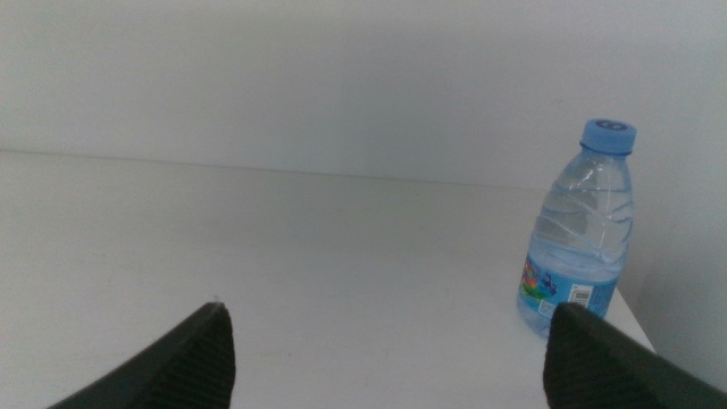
left or right of the jaws: the bottle
Answer:
Right.
From the fingertips, how far forward (along the gripper axis) is the bottle in metres?
Answer:
0.228 meters.
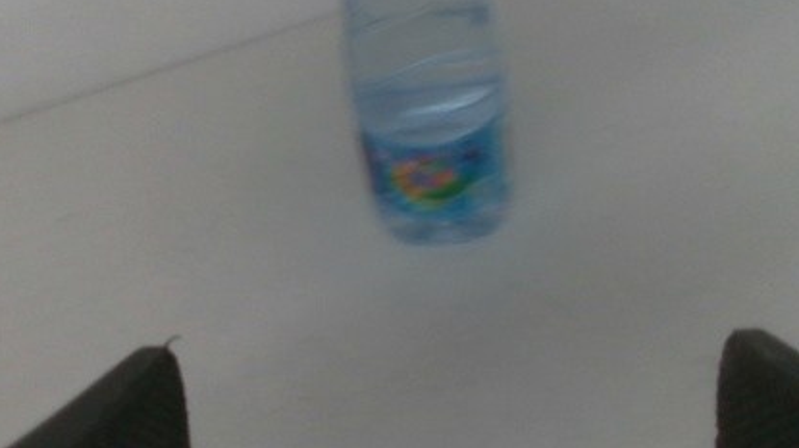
From the fingertips, how far forward (along the gripper axis) is the bottle in metres?
Answer:
0.222 meters.
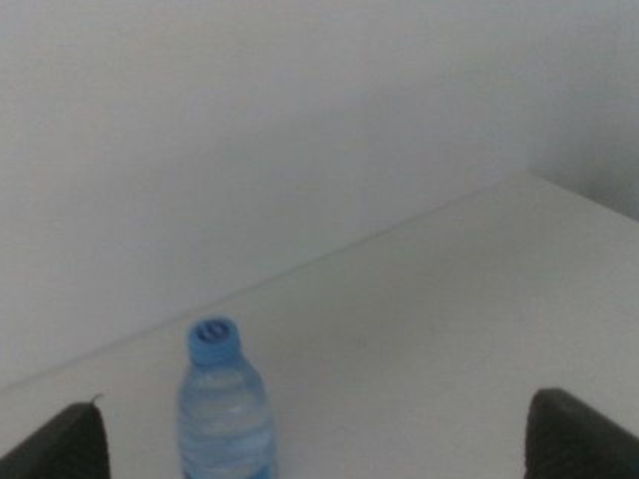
From the fingertips, how far forward (along the gripper axis) is the bottle in metres?
Answer:
0.263 meters.
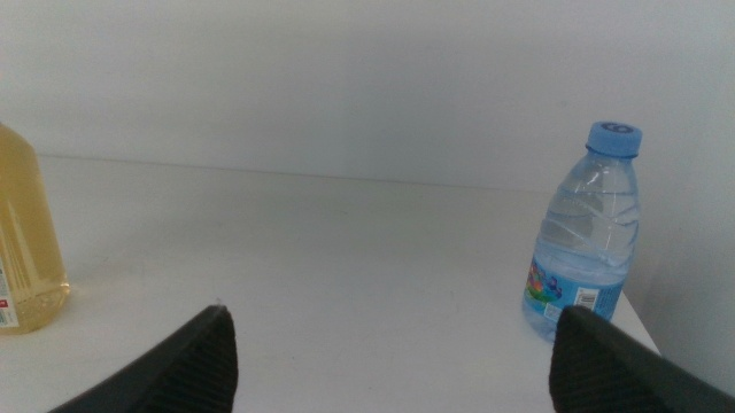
From the fingertips, how far forward (along the gripper axis) is the bottle at column 588, row 233 in metres?
Answer:
0.228 meters.
